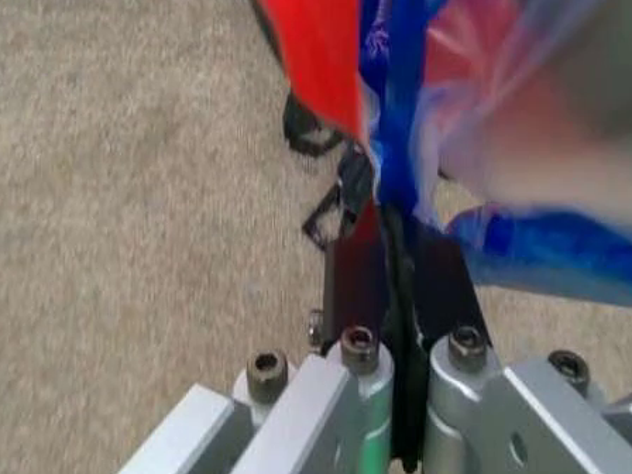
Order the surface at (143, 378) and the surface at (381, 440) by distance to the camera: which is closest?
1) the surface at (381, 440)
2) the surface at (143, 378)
1)
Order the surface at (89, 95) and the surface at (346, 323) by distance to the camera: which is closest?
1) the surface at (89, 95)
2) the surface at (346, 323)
2)
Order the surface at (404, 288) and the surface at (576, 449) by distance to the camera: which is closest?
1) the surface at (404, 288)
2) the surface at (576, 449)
2)
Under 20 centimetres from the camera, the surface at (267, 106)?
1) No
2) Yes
1)
